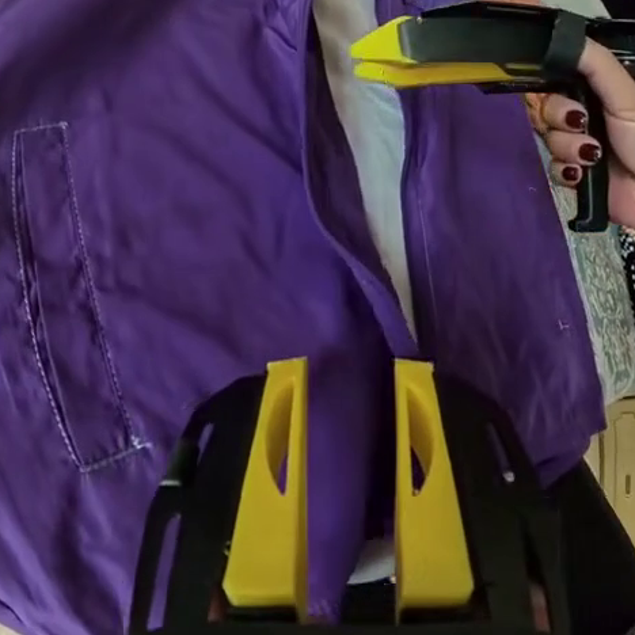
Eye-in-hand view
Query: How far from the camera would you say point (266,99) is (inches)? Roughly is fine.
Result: 10in
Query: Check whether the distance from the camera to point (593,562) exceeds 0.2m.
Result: yes
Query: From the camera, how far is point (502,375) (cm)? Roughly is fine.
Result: 30cm
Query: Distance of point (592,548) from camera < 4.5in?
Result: no
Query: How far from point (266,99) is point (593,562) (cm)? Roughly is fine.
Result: 50cm
